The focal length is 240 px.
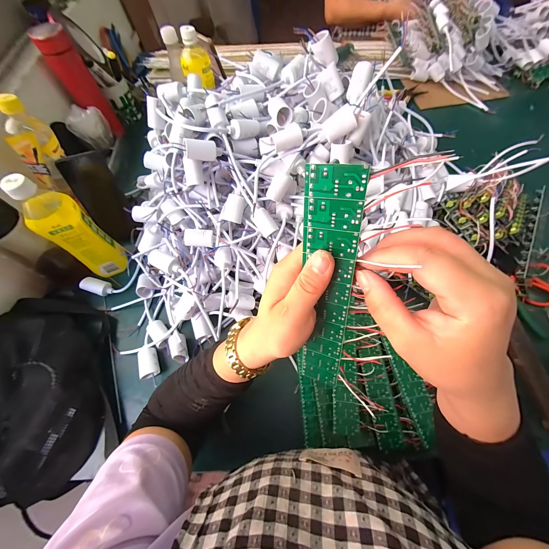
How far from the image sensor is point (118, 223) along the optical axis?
0.530 meters

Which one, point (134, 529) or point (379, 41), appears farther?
point (379, 41)

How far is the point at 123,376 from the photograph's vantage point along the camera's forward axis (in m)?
0.414

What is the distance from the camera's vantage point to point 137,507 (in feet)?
0.635

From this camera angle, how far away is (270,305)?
0.178 m

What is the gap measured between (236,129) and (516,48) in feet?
3.509

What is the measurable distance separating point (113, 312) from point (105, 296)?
0.040 m

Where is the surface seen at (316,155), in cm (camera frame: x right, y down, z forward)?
(6.6, -18.5, 37.4)

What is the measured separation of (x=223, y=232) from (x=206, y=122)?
169 millimetres

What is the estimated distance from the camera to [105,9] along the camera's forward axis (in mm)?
727

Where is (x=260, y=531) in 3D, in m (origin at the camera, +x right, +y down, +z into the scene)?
(-0.010, 0.193, 0.180)

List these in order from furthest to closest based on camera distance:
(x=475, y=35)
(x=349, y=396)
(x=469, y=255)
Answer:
1. (x=475, y=35)
2. (x=349, y=396)
3. (x=469, y=255)

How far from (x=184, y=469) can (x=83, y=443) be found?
0.234 metres

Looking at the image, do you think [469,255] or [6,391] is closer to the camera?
[469,255]

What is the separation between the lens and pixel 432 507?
36.6cm

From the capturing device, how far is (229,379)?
244 mm

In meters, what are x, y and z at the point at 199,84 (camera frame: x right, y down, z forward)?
(-0.148, -0.374, 0.472)

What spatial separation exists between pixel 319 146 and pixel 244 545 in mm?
452

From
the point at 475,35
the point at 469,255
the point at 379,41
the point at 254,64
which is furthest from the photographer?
the point at 379,41

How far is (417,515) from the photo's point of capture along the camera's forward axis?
0.647 ft

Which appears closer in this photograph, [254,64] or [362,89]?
[362,89]

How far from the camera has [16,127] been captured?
396mm

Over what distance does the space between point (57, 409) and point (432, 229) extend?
0.520 meters
